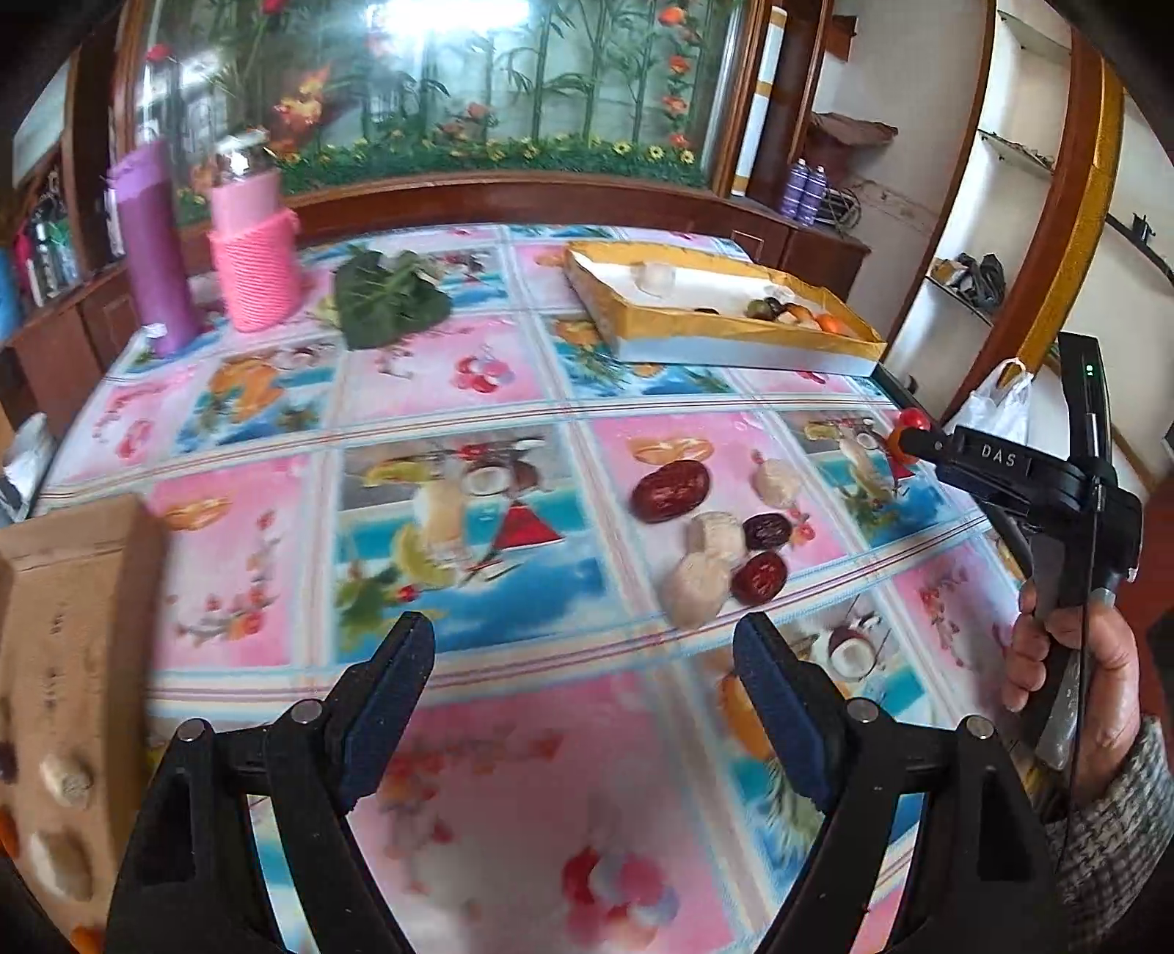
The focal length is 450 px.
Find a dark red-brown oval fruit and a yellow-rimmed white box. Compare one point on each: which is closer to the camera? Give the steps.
Dark red-brown oval fruit: at (670, 492), depth ~ 21.6 cm
Yellow-rimmed white box: at (642, 326), depth ~ 29.8 cm
Compare the depths: 21.6 < 29.8
Closer: dark red-brown oval fruit
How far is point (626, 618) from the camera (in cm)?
19.1
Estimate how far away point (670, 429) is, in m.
0.28
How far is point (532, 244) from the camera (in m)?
0.46
